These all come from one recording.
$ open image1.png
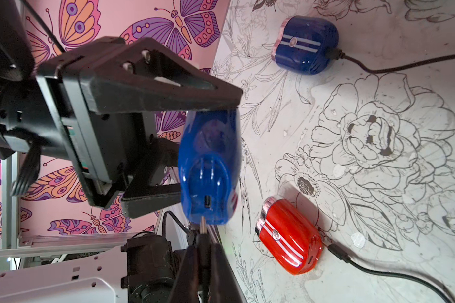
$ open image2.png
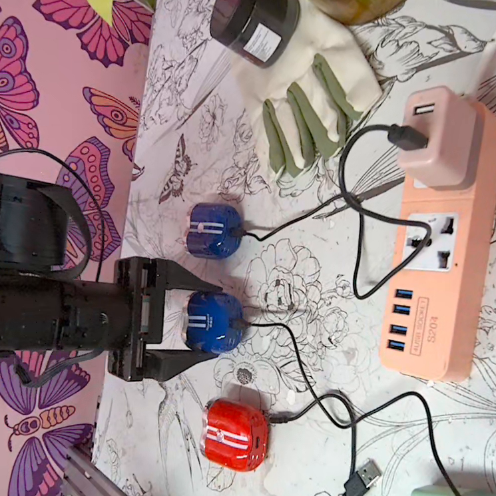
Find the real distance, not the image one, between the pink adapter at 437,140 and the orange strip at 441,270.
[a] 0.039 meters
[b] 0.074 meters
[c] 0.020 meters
b

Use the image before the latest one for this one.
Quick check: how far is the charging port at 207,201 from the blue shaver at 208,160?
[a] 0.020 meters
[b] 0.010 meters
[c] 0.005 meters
a

